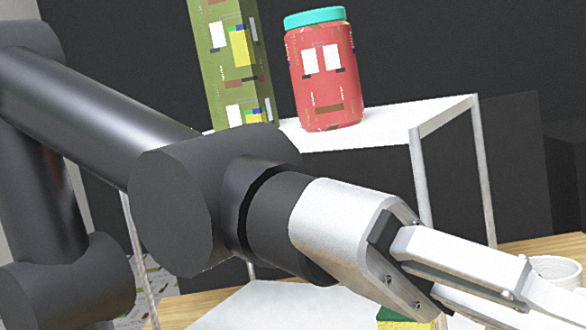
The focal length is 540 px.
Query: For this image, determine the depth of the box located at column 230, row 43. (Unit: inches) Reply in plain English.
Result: I'd say 25.9 inches.
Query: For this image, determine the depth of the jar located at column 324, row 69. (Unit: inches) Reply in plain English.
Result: I'd say 22.7 inches.
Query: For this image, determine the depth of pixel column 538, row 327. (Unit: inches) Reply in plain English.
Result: I'd say 9.8 inches.
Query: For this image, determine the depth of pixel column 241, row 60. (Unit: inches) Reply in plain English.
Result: I'd say 26.0 inches.
